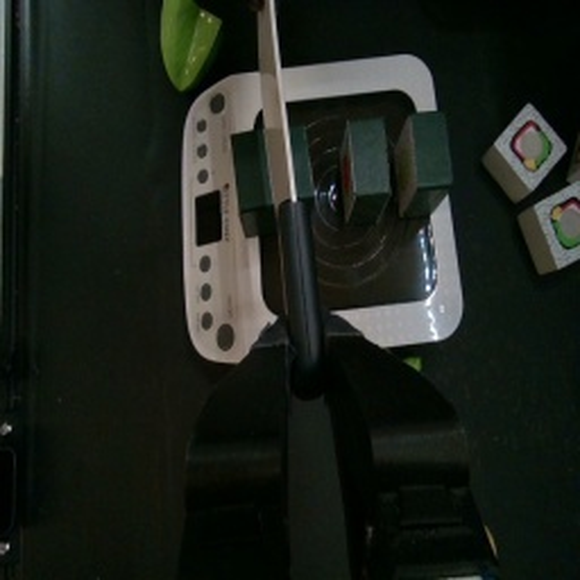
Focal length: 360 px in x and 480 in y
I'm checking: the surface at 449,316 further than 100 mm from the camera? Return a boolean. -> True
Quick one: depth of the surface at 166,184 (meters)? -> Roughly 0.289 m
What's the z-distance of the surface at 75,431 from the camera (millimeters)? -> Roughly 255 mm
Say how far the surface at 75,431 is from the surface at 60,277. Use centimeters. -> Roughly 9.1 cm
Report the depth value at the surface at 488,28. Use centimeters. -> Roughly 30.1 cm
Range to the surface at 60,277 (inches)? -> Roughly 11.0 in
